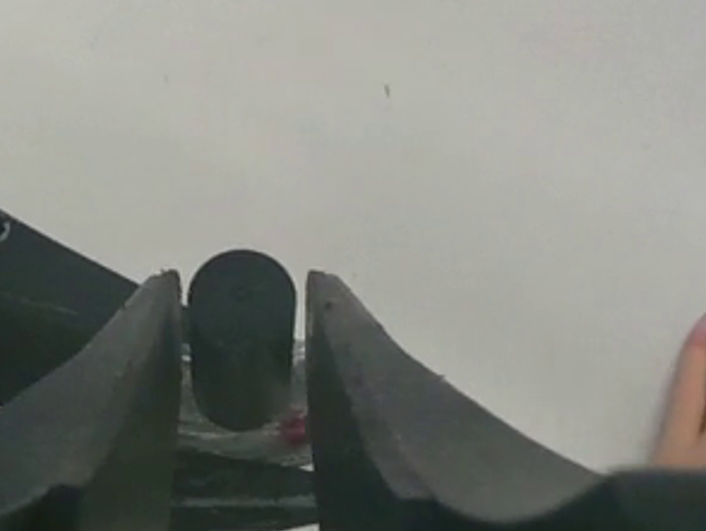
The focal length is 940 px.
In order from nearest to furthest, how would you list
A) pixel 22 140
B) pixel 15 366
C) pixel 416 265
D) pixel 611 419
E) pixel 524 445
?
1. pixel 524 445
2. pixel 15 366
3. pixel 611 419
4. pixel 416 265
5. pixel 22 140

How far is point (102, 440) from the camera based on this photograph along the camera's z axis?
0.272 ft

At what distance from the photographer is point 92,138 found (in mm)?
532

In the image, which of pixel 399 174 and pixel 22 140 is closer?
pixel 399 174

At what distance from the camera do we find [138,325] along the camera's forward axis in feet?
0.387

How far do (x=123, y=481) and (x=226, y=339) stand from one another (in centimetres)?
3.9

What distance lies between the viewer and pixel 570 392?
0.453 m

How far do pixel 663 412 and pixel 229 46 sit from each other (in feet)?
0.985

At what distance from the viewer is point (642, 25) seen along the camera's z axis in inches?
19.89

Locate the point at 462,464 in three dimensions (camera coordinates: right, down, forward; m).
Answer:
(0.009, 0.016, 0.079)

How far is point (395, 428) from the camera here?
0.088m

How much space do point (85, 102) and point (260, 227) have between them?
140 millimetres

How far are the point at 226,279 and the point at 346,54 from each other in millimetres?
415

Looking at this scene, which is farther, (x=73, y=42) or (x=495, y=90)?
(x=73, y=42)

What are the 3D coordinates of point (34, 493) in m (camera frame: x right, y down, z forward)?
(-0.023, 0.017, 0.067)

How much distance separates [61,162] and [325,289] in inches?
16.98

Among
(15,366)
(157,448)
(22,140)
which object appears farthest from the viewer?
(22,140)

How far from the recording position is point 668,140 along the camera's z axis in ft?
1.588

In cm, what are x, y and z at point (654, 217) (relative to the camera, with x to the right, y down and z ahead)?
(14.5, -2.4, 47.3)

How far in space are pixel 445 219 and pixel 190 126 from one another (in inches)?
6.08

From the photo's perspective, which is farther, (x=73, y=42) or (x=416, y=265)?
(x=73, y=42)

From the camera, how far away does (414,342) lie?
1.542 ft

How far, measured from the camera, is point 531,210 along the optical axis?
1.582 feet
